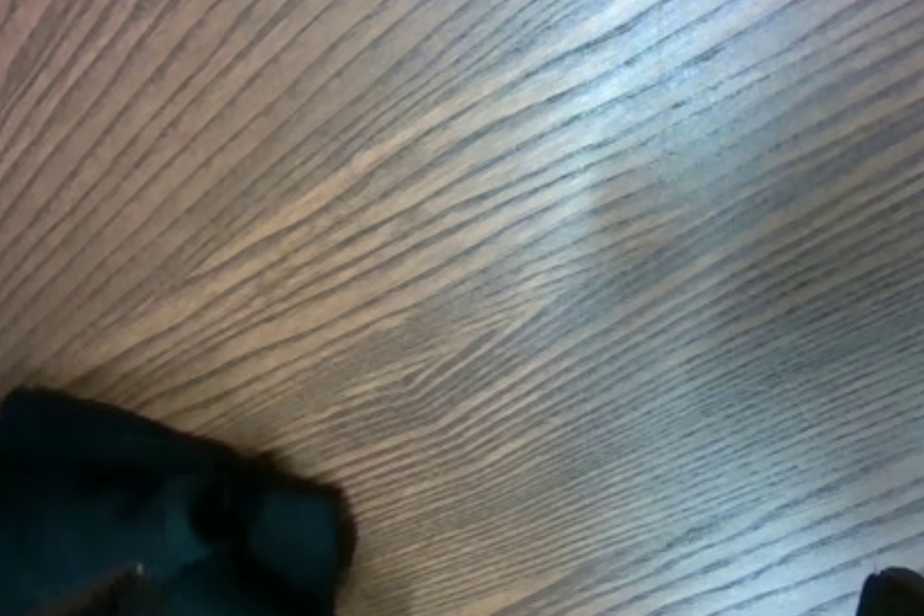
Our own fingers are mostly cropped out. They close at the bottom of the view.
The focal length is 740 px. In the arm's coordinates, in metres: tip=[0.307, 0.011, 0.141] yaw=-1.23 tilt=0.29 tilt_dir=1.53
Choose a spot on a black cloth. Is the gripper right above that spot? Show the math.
Black cloth: pixel (10, 507)
Spot straight below the gripper: (639, 300)
Error right in the image ≈ -0.240 m
Error up in the image ≈ -0.096 m
Image right, in the arm's axes = (cos(yaw), sin(yaw)) = (cos(-1.23), sin(-1.23)) = (0.334, -0.942)
Image up, in the arm's axes = (-sin(yaw), cos(yaw)) = (0.942, 0.334)
Move = error right * image right + error up * image up = -0.240 * (0.334, -0.942) + (-0.096) * (0.942, 0.334) = (-0.171, 0.194) m
Target = tip + move = (0.307, 0.011) + (-0.171, 0.194) = (0.136, 0.205) m
Length of the move = sqrt((-0.171)^2 + 0.194^2) = 0.259 m
Lined up (within 0.02 m)? 0.259 >= 0.02, so no
